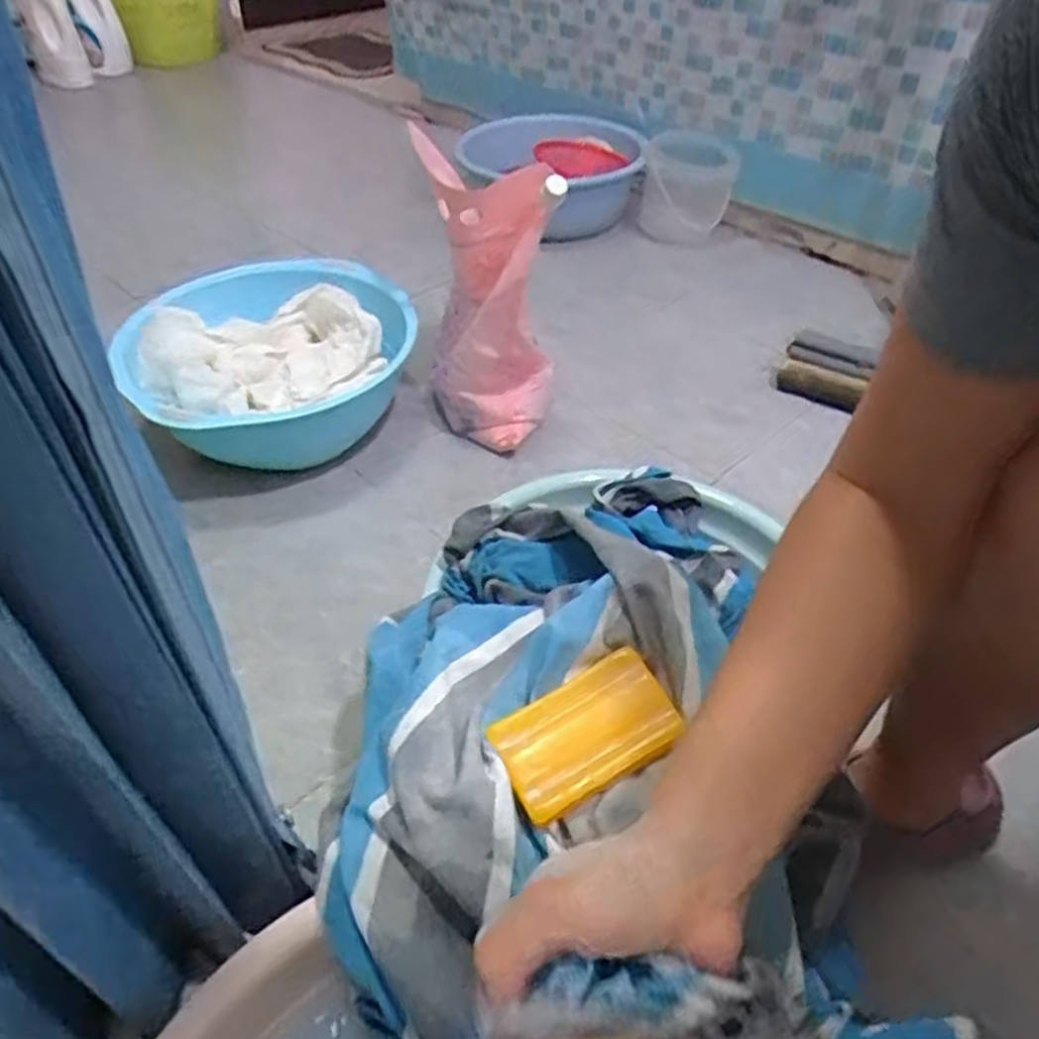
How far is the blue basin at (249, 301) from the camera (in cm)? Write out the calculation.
Endpoints: (106, 353), (411, 353)
Real size ≈ 36.9 cm
Size in pixels = 411 - 106 = 305 px
Focal length ≈ 790 px
Distance from the camera = focal length * real size / size in pixels = 790 * 36.9 / 305 = 95.6 cm
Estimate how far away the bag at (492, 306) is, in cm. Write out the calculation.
Endpoints: (428, 136), (456, 434)
Real size ≈ 35.0 cm
Size in pixels = sqrt((456 - 428)^2 + (434 - 136)^2) = 299 px
Distance from the camera = focal length * real size / size in pixels = 790 * 35.0 / 299 = 92.5 cm
